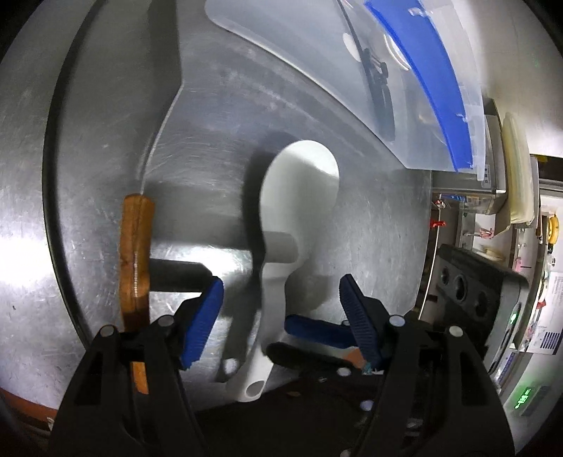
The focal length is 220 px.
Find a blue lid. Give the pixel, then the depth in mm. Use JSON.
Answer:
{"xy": [440, 81], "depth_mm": 89}

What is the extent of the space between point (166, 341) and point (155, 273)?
0.062 m

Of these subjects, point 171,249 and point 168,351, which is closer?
point 168,351

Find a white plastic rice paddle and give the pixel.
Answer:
(299, 190)

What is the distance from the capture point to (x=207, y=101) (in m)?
0.121

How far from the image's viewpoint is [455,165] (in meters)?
0.191

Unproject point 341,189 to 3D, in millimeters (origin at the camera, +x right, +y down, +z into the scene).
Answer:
(61, -38, 212)

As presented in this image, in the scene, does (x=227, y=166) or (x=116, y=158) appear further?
(x=227, y=166)

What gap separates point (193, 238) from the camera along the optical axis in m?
0.128

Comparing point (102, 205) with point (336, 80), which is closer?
point (102, 205)

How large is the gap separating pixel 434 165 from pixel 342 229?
0.592ft

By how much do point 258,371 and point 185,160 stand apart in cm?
15.4

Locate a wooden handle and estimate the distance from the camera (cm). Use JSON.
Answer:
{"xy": [135, 260], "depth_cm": 7.6}

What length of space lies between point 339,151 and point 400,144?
110mm

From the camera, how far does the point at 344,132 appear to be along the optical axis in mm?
208

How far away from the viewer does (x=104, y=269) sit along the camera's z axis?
3.68 inches

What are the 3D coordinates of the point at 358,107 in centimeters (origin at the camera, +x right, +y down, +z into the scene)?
(8.2, -12.8, 19.6)

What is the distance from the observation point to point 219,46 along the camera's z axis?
0.116 meters

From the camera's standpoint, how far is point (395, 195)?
0.300 metres

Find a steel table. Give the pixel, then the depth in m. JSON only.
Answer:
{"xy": [218, 105], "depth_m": 0.126}

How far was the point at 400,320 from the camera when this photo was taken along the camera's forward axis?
7.3cm
